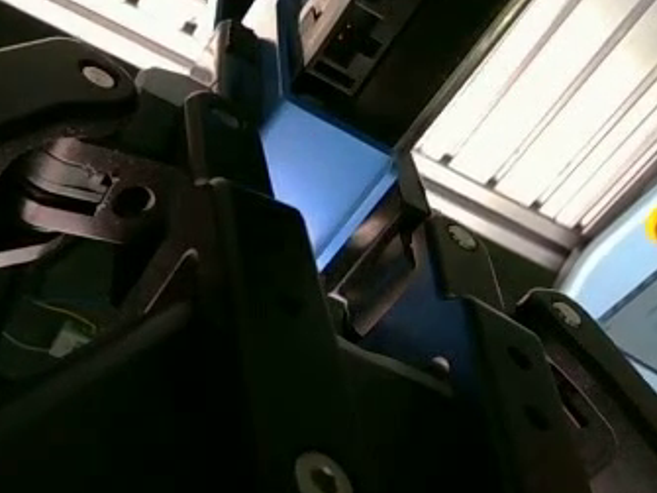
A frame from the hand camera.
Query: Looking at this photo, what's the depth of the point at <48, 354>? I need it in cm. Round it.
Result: 173 centimetres
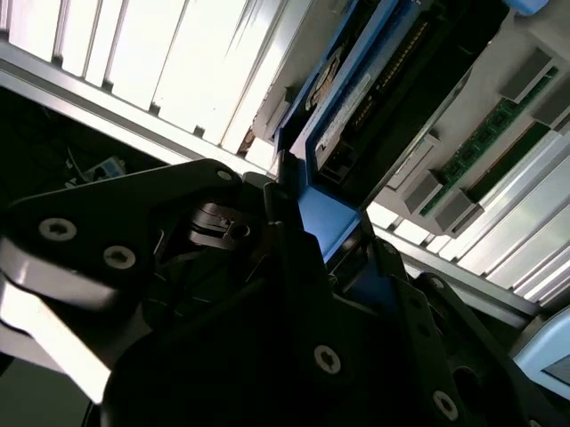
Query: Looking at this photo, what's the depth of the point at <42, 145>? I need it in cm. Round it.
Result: 119 centimetres
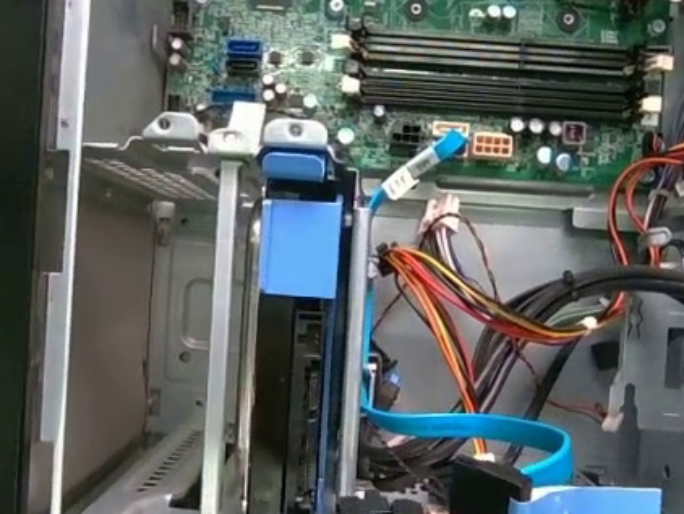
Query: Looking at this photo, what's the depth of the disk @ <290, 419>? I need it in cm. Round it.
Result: 18 centimetres
